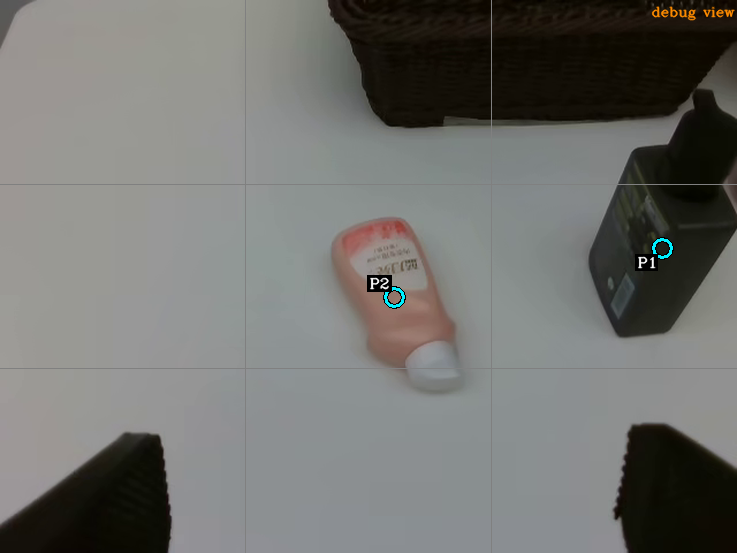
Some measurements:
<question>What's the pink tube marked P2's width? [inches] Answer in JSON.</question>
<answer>{"answer_in": 1.9}</answer>
